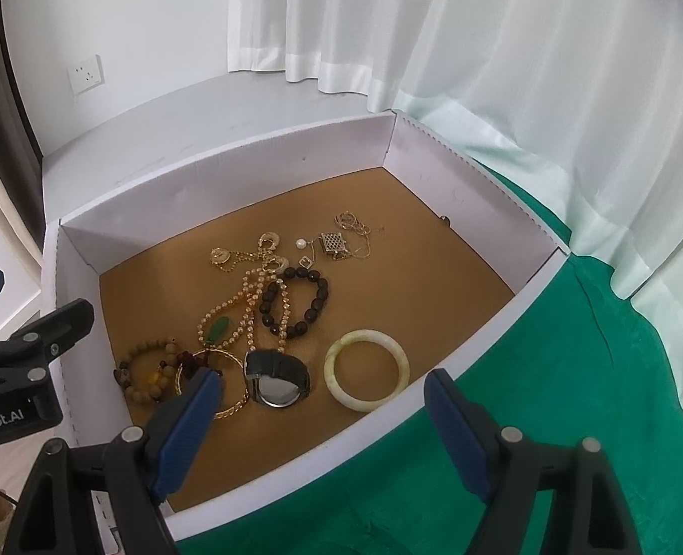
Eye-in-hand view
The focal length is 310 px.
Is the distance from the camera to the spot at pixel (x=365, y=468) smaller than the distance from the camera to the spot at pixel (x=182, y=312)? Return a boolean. true
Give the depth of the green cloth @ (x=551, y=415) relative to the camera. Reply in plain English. The green cloth @ (x=551, y=415) sits about 258mm away.
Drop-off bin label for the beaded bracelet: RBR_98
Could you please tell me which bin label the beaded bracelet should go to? The beaded bracelet should go to bin RBR_98.
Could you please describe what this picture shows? A robot gripper is positioned over a shallow white box with a brown base holding bracelets, a bangle, a watch and other jewellery, with green cloth and a white curtain beside it.
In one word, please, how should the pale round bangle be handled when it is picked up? Gently
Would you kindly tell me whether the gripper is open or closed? The gripper is open.
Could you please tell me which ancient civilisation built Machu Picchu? The Inca
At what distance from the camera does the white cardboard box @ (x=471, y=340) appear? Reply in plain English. About 199mm.
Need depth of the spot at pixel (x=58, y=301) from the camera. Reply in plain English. 186mm or so.
